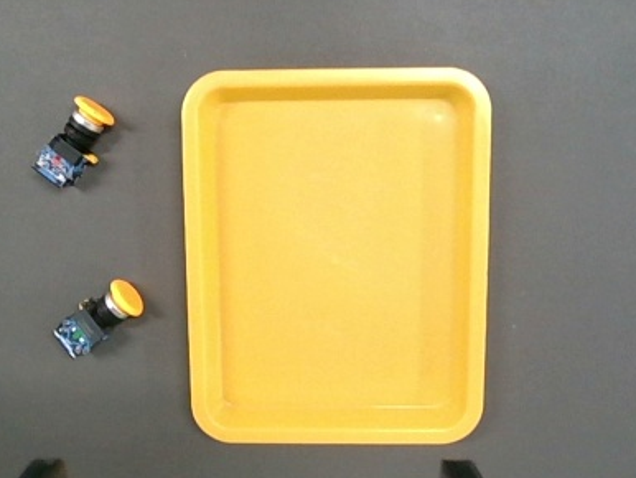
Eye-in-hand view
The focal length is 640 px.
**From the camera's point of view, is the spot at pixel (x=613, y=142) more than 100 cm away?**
No

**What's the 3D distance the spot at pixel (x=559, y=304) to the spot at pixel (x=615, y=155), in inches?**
Straight line: 6 in.

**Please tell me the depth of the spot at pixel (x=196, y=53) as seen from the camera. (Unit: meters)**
The depth is 0.57 m.

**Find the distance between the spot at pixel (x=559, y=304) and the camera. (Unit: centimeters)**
Roughly 60 cm.

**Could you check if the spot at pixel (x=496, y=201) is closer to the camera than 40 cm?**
No

